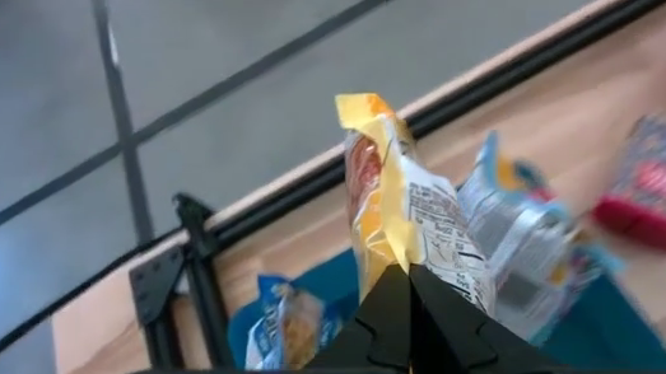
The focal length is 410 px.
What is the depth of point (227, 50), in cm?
171.9
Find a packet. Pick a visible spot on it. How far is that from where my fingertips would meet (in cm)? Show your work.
Where the fingertips would meet: at (407, 282), depth ~ 11.0 cm
Packet: at (548, 261), depth ~ 23.5 cm
Ahead = object depth - fingertip depth = 23.5 - 11.0 = 12.5 cm
Right of the fingertips ~ 9.2 cm
Down from the fingertips ~ 1.0 cm
Distance = sqrt(ahead**2 + right**2 + down**2) = sqrt(12.5**2 + 9.2**2 + 1.0**2) = 15.6 cm
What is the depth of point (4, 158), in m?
1.86
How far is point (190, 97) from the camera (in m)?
1.68
